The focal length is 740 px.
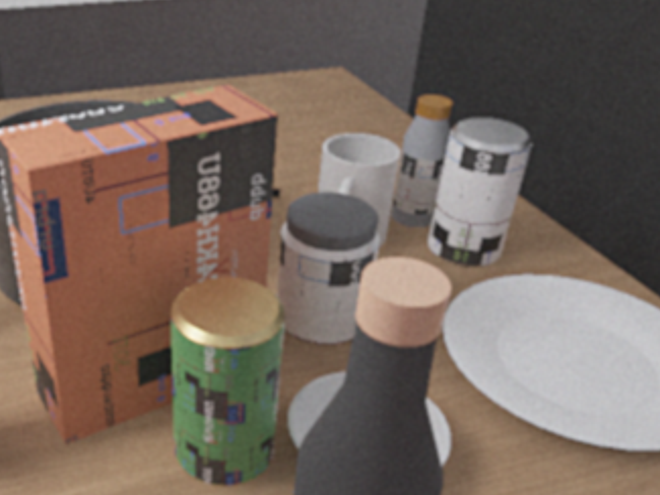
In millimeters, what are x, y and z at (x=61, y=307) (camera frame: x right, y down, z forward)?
(-157, 35, 419)

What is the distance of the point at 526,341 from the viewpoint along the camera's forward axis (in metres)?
0.621

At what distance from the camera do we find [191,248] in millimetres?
461

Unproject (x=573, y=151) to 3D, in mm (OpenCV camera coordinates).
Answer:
(290, -116, 968)

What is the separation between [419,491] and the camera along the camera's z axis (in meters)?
0.293

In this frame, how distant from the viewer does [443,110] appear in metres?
0.715

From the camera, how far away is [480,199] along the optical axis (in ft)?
2.211

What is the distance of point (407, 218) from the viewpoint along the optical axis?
2.515 feet

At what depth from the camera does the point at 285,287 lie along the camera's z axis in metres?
0.577

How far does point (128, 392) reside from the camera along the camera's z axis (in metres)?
0.486

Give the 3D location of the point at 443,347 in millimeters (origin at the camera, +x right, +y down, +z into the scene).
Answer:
(88, 80, 609)

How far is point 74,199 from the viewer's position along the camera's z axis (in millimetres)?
391
